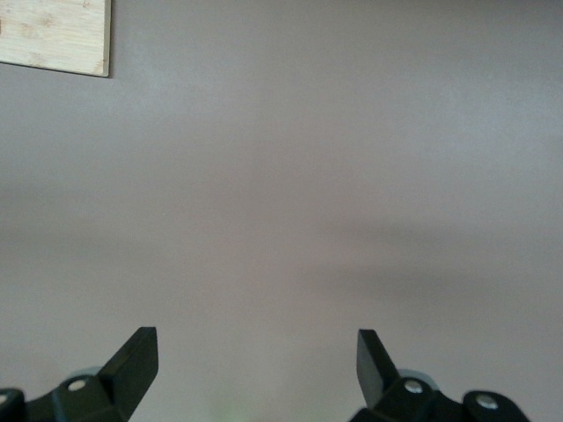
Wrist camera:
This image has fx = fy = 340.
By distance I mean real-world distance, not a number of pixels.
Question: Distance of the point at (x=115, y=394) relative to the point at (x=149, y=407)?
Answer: Best guess: 0.639 m.

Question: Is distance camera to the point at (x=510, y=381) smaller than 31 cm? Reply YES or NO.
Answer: NO.

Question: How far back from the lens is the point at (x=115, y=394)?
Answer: The depth is 0.114 m.

